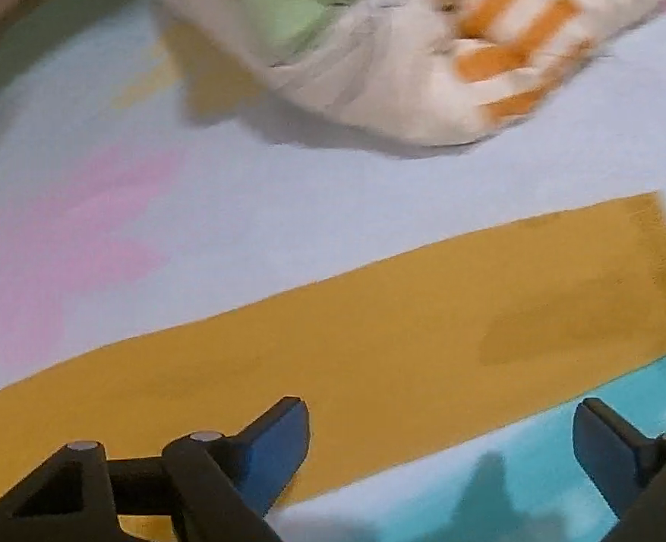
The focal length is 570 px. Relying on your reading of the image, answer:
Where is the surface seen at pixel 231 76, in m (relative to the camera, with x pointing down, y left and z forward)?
(-0.157, 0.087, 0.439)

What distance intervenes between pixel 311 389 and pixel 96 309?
16.8 centimetres

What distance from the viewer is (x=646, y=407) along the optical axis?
19.0 cm

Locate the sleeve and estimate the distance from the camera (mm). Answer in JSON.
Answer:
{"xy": [363, 328], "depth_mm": 258}

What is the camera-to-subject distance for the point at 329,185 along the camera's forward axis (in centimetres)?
32.2

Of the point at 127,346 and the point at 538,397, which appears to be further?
the point at 127,346

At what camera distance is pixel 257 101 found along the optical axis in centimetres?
40.2

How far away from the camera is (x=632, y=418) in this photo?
0.190 m

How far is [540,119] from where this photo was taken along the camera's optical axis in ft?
0.971

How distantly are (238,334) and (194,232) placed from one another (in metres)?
0.088

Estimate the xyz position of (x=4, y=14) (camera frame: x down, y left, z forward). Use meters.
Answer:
(-0.443, 0.606, 0.807)

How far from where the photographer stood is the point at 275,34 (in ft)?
0.938

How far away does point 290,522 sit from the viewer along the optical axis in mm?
216

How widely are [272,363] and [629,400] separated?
0.159 m

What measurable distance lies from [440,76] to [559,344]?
0.493 feet

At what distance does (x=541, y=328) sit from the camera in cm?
22.7

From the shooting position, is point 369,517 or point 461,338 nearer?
point 369,517
